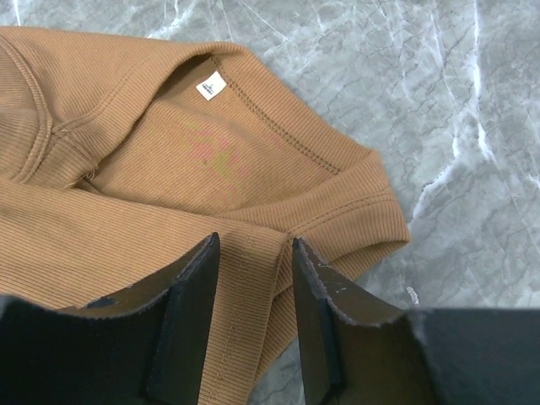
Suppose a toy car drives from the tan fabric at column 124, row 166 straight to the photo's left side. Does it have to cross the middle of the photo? No.
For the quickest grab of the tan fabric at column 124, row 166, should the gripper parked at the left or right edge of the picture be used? Left.
